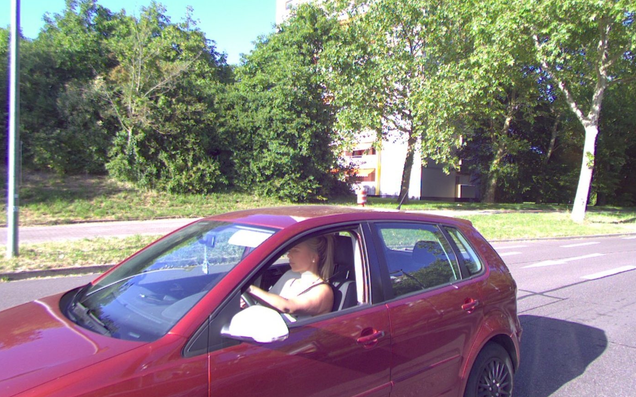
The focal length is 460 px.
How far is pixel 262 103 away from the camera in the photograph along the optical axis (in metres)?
23.4

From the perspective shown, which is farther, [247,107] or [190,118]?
[247,107]

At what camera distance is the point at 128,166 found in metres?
18.9

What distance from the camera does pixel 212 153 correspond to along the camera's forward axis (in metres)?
22.8

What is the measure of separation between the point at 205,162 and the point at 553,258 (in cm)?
1468

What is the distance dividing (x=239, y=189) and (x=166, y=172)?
3.42m

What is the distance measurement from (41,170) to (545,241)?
19.7m

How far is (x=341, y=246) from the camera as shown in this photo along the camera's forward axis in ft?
12.7

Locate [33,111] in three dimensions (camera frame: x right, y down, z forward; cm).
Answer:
(-1183, -348, 1908)

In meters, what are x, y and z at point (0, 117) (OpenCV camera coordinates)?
(-12.78, -3.15, 18.51)

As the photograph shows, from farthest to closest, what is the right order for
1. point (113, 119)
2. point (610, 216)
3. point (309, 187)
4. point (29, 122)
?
point (610, 216), point (309, 187), point (113, 119), point (29, 122)

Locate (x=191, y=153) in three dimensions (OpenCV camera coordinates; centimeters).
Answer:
(-560, -190, 2020)

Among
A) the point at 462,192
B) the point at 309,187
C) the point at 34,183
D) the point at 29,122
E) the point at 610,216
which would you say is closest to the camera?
the point at 34,183

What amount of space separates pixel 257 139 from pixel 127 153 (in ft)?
19.4

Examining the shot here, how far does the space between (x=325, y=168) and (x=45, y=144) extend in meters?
12.6

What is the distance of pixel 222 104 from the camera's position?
884 inches

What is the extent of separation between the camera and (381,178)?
159 feet

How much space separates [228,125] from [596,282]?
17294 millimetres

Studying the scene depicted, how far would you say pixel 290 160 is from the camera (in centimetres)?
2236

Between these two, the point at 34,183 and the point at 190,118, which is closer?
the point at 34,183

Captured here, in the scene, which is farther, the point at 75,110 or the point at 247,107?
the point at 247,107

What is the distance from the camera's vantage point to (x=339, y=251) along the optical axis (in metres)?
4.08

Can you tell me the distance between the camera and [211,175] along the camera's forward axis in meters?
20.8
